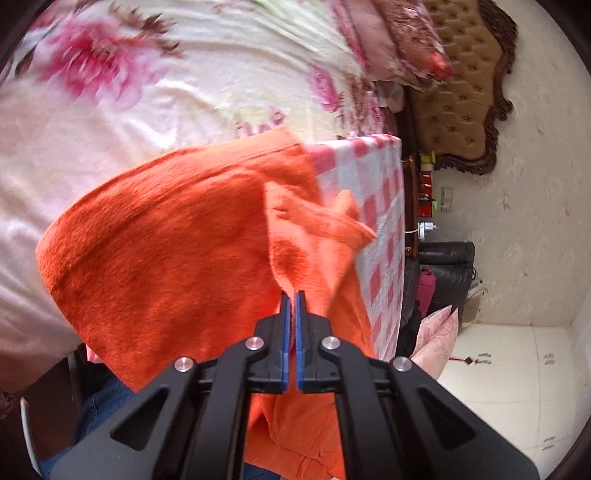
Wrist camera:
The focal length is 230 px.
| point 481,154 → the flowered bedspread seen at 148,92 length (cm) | 151.1 |
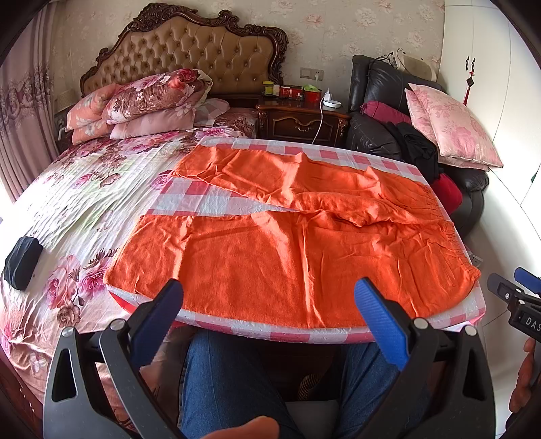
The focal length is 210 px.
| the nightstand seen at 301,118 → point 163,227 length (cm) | 103.6 |
